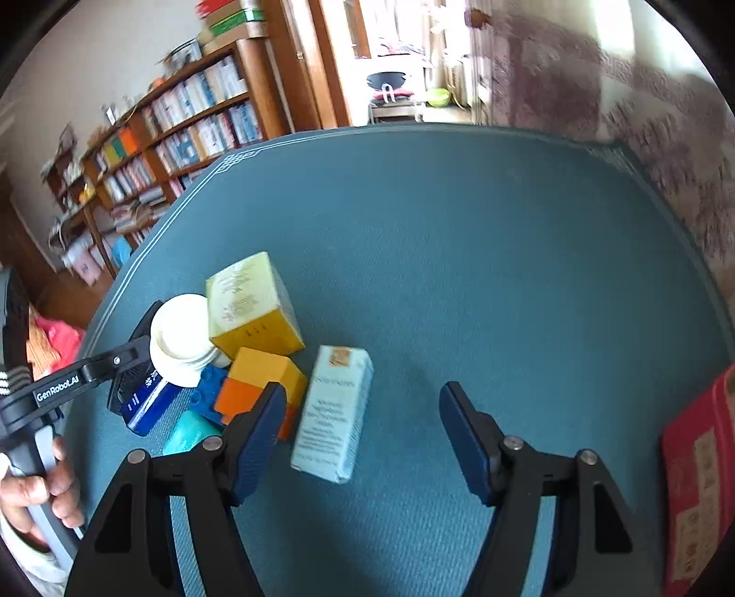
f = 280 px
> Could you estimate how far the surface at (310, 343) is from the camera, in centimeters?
17.3 cm
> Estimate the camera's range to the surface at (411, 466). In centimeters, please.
12.1 cm
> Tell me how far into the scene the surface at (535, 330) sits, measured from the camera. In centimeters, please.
14.9 cm
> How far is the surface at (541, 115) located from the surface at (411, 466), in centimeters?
53.3 cm
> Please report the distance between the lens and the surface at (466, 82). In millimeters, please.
2707 mm
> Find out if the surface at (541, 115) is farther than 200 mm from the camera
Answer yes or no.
yes
